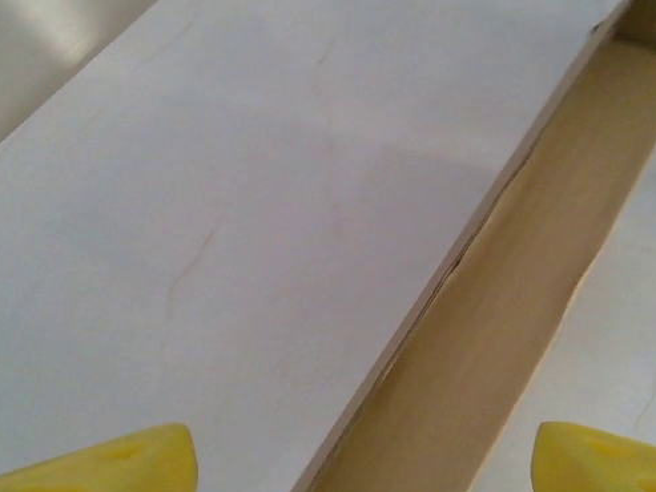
(1) does the gripper need to shift left to line up with the box seen at column 527, row 282
Solution: no
(2) Give the depth of the box seen at column 527, row 282 relative to the camera. A rough figure will do.
Solution: 223 millimeters
